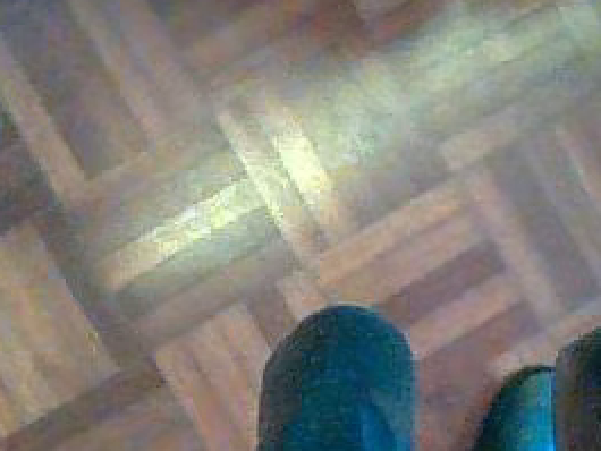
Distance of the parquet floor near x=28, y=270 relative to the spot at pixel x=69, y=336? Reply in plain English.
Just about 5.5 cm.

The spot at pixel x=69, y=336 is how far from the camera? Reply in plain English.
The spot at pixel x=69, y=336 sits about 67.2 cm away.

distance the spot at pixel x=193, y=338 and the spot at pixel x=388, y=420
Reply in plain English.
roughly 59.0 cm

